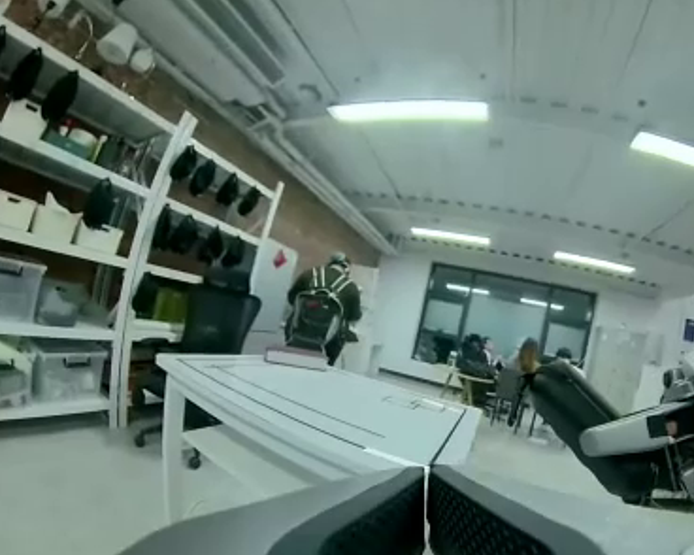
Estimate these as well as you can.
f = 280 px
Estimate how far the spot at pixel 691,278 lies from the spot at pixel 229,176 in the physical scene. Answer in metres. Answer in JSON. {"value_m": 5.96}
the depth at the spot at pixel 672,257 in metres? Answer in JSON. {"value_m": 2.21}
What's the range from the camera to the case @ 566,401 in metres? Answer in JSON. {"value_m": 0.19}
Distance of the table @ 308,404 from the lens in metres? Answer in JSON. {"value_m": 0.61}
